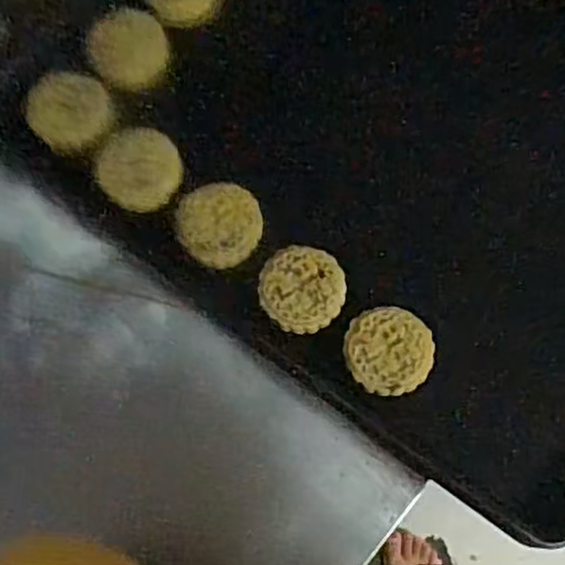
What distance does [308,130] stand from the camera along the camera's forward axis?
635mm

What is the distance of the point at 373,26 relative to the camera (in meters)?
0.636

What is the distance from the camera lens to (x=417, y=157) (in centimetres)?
61.8

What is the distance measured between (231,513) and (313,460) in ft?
0.273

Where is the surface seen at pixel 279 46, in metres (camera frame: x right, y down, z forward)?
(-0.002, -0.200, 0.641)

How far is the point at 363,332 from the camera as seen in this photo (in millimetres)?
539

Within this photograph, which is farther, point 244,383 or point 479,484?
point 244,383

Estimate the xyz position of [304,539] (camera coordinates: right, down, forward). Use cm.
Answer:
(1.8, 21.3, 56.6)

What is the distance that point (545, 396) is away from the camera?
53.6 cm

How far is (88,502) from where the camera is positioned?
58.0 centimetres

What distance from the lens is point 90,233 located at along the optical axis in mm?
630

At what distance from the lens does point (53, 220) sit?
633 mm

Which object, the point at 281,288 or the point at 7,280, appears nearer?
the point at 281,288

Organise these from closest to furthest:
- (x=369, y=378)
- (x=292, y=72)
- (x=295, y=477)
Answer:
(x=369, y=378), (x=295, y=477), (x=292, y=72)

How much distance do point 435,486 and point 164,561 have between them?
0.763 ft

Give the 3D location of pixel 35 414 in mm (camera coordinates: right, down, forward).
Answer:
(-208, 111, 596)

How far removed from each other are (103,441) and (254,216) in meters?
0.228

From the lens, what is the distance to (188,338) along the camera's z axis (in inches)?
24.15

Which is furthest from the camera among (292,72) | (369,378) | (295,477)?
(292,72)

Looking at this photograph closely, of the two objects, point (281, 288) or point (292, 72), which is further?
point (292, 72)

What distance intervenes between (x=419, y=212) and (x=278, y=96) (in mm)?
159

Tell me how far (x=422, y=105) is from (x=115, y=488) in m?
0.416

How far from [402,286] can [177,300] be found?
0.193m
